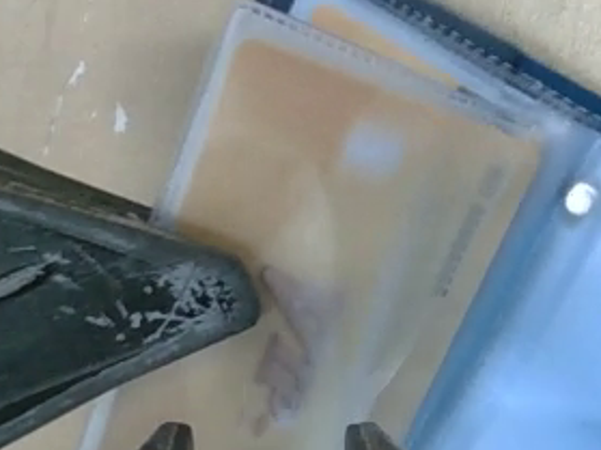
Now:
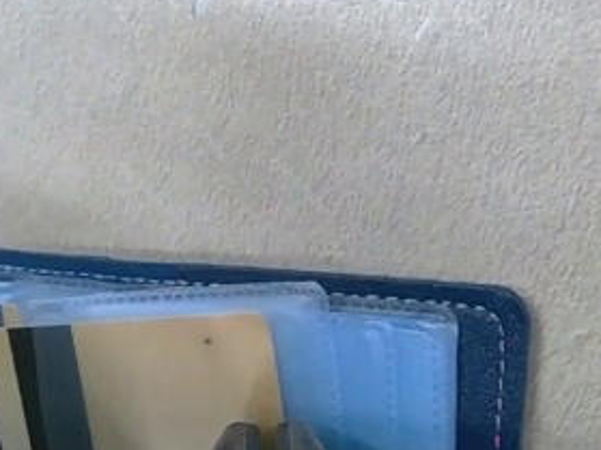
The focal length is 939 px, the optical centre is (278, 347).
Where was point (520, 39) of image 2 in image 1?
out of view
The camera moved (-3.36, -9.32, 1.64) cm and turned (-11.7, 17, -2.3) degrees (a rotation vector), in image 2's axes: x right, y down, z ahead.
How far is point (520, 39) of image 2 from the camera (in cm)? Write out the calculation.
Match in image 1: out of view, so can't triangulate
Depth by eye ≈ 12.7 cm
